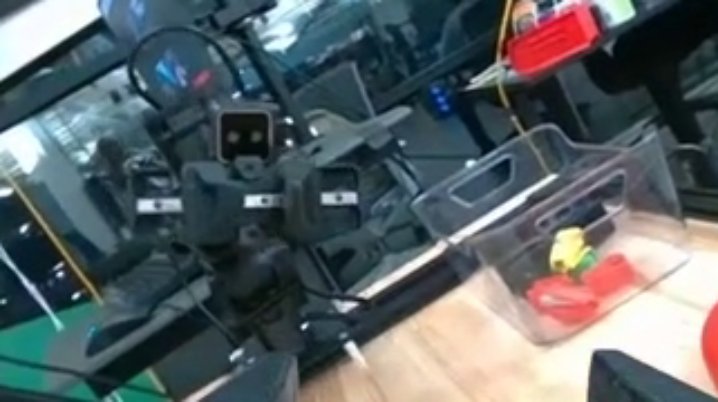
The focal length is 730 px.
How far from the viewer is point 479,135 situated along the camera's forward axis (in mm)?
3841

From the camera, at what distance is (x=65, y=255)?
3756 mm

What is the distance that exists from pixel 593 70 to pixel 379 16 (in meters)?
1.40

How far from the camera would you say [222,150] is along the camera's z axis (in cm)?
59.7

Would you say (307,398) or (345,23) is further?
(345,23)

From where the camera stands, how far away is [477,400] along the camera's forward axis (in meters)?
0.53

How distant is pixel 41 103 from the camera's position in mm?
3688

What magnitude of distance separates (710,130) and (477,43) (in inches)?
52.72

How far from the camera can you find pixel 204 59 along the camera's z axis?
147.1 centimetres

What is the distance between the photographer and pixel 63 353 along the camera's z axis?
50.93 inches

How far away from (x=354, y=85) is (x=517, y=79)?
124.8 centimetres

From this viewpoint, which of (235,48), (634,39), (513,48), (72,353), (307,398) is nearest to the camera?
(307,398)

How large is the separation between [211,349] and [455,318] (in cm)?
60.7

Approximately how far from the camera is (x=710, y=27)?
10.012 ft

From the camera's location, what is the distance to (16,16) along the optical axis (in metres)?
3.63

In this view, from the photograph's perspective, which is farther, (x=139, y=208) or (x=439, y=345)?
(x=439, y=345)

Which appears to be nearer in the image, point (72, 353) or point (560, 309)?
point (560, 309)

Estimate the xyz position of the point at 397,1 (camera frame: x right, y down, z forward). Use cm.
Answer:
(21.6, -110.3, 409.4)

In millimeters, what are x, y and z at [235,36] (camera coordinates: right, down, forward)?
(-277, -370, 1683)

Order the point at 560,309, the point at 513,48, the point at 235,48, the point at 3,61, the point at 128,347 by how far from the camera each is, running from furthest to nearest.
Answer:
the point at 3,61 → the point at 513,48 → the point at 235,48 → the point at 128,347 → the point at 560,309

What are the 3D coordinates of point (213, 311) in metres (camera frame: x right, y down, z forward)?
(-0.148, 0.114, 0.742)

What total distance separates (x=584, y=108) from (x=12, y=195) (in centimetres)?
285.3

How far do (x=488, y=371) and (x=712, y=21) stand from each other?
2984 millimetres
